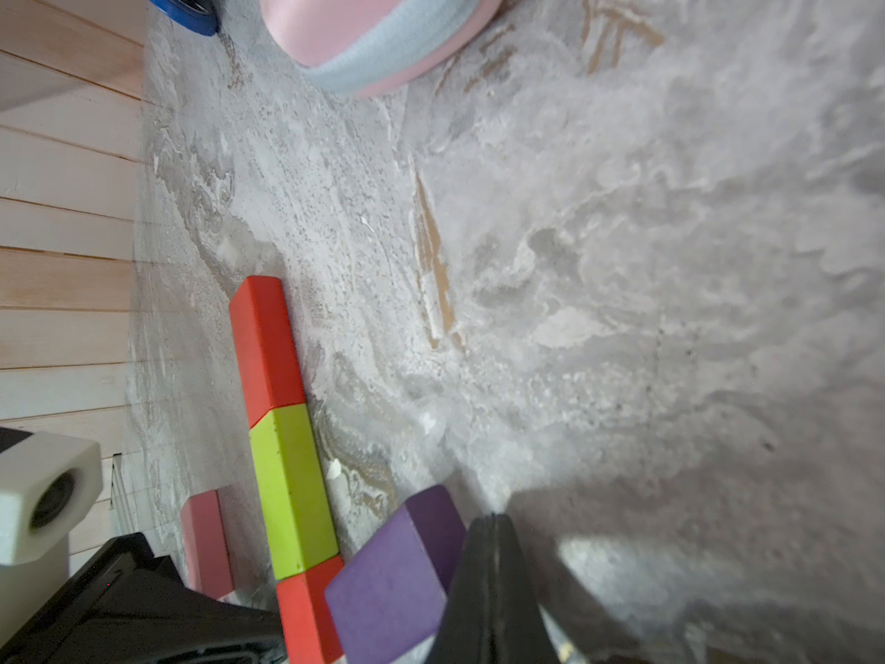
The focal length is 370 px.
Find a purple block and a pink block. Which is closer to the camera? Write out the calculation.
Purple block: pixel (387, 596), depth ≈ 10.3 cm
Pink block: pixel (210, 579), depth ≈ 22.2 cm
Compare the depths: 10.3 < 22.2
Closer: purple block
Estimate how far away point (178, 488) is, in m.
0.307
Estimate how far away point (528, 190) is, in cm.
9.3
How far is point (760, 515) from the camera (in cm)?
6.4
